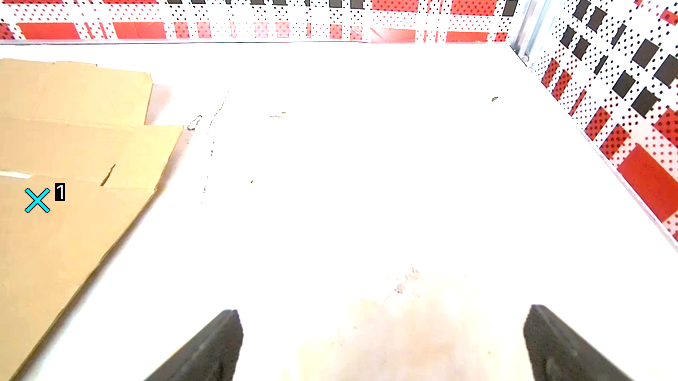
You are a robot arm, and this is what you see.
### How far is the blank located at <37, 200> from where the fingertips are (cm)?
27.4cm

